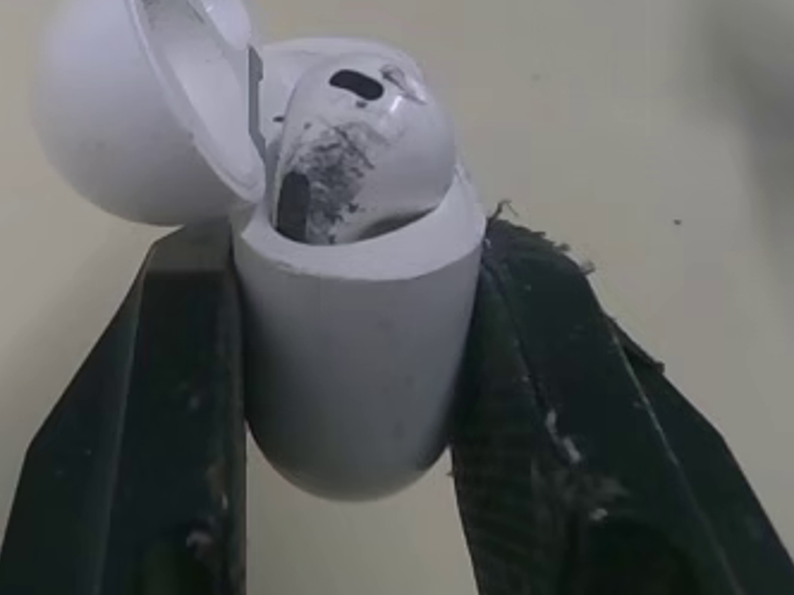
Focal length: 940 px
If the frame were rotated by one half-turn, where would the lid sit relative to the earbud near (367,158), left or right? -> right
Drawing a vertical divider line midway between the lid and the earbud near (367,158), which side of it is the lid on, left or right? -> left
